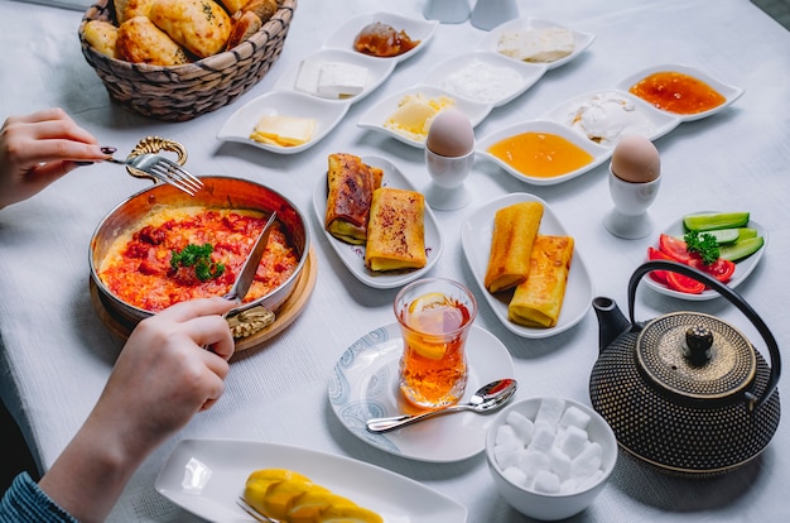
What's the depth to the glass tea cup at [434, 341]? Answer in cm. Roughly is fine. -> Roughly 93 centimeters
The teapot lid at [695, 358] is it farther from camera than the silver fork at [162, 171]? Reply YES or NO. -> NO
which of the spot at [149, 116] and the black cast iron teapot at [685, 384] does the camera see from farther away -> The spot at [149, 116]
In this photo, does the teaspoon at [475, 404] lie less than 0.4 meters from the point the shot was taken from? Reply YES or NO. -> NO
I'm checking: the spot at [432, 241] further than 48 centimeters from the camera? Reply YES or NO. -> YES
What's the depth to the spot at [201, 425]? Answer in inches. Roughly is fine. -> Roughly 38 inches
